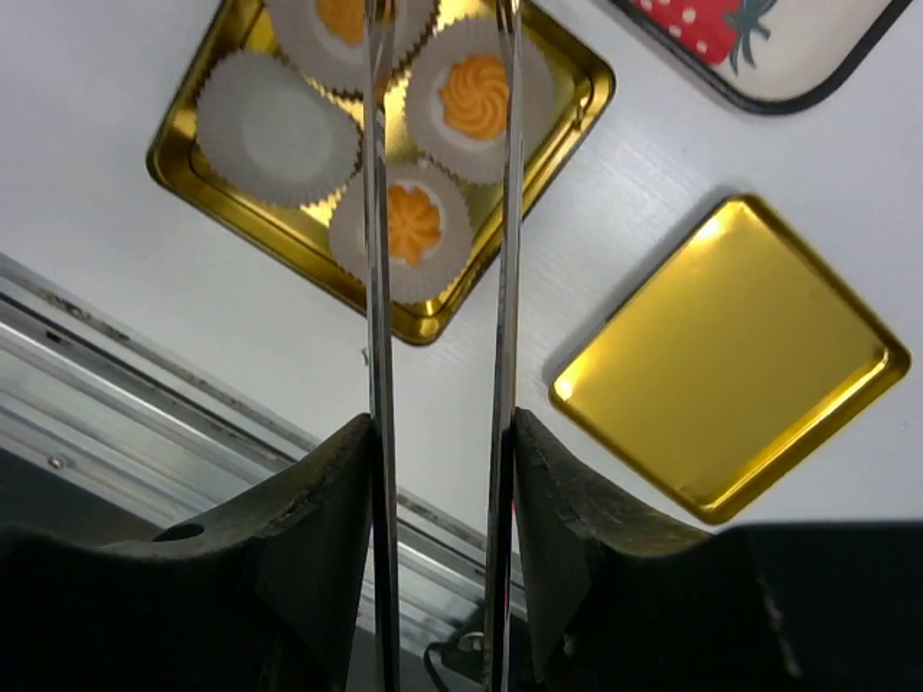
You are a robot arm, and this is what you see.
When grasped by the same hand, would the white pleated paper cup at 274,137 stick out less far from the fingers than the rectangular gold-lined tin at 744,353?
yes
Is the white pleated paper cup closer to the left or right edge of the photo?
left
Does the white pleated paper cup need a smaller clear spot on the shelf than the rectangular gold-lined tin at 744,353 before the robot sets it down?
yes
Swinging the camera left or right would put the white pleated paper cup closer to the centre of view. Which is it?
left
